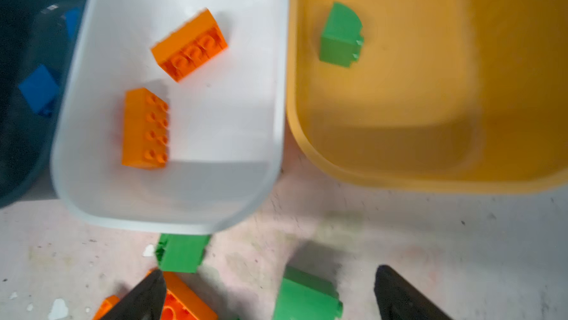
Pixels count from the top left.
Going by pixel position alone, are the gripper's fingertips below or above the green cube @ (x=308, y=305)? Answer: above
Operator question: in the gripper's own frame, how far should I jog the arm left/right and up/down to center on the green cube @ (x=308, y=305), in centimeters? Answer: 2.8cm to the right, then 5.9cm down
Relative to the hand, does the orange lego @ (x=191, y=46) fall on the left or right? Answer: left
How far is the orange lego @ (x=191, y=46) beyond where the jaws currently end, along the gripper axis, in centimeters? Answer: 15.9cm
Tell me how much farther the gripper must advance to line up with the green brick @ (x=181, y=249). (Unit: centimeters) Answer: 5.7cm
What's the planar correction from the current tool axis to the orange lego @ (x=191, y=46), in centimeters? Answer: 6.8cm to the left, then 8.1cm up
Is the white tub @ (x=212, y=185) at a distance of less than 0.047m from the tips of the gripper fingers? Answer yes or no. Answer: no
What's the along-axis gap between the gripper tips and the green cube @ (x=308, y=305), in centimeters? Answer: 2.3cm
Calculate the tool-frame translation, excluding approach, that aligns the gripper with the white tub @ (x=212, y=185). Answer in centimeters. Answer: 4.7cm to the left, then 2.4cm down
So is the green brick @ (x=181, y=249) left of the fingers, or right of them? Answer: left
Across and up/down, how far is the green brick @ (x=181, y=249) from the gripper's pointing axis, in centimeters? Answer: 6.5cm to the left, then 4.9cm down
